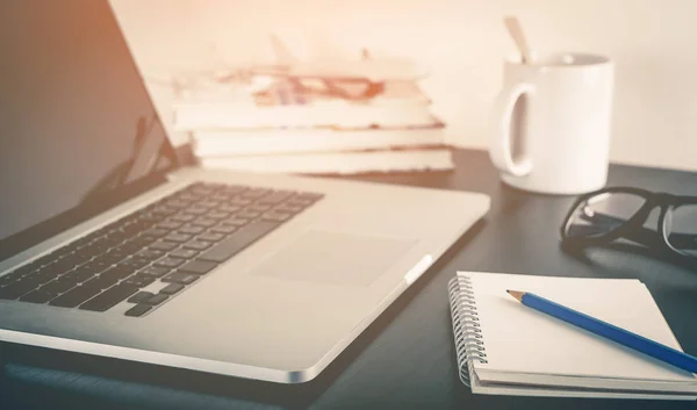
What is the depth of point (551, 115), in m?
0.815
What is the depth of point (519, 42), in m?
0.839
